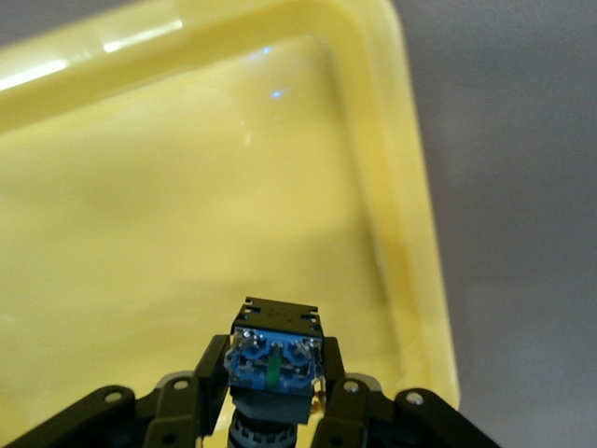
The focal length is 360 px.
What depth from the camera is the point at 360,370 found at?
24.2cm

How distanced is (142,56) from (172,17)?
21 millimetres

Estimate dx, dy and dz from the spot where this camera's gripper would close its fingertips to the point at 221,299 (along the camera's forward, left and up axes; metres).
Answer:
(0.052, 0.037, 0.016)

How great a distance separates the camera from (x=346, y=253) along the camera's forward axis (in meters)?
0.208

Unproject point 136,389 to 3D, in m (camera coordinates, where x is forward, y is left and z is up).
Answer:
(0.241, 0.111, -0.110)

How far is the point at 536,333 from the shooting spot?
23.3 cm

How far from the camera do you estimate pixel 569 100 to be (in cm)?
17.9

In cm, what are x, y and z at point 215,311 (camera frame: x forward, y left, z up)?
(21.9, 5.2, -5.2)

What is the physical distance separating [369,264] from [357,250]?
0.012m

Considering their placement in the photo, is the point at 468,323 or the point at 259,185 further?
the point at 468,323

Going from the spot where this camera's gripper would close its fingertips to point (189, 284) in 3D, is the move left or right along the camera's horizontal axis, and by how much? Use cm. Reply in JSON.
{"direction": "left", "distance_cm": 5.5}

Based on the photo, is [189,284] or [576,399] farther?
[576,399]

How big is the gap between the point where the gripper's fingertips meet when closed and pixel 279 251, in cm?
6.1

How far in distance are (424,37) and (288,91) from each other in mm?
68

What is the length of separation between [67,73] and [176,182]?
0.066m

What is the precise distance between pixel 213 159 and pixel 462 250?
14.9 cm

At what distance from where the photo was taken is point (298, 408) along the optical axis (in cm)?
13.1

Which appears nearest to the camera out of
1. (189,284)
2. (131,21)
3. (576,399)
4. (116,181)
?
(131,21)

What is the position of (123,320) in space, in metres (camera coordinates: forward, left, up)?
(0.220, 0.109, -0.058)

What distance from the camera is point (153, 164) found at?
0.609 feet

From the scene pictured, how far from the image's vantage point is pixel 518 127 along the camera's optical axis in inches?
7.21

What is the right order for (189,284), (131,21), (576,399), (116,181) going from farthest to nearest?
1. (576,399)
2. (189,284)
3. (116,181)
4. (131,21)

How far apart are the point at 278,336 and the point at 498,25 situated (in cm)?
17.0

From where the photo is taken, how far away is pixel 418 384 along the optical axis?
0.231 m

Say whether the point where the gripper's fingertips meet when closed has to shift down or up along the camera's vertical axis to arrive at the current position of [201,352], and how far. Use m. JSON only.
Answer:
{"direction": "down", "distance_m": 0.022}

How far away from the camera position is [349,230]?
203 mm

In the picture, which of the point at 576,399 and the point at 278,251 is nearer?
the point at 278,251
